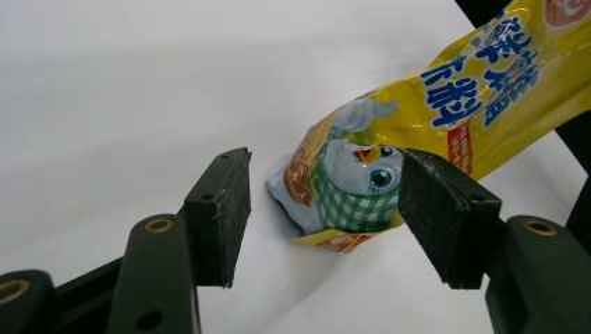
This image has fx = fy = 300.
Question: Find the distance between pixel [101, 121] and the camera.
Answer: 17.3 cm

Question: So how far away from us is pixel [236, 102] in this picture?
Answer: 22.5 cm

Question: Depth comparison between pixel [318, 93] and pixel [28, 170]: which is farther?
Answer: pixel [318, 93]

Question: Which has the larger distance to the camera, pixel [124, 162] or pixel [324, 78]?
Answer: pixel [324, 78]

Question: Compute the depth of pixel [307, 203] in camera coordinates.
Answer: 17.7 cm

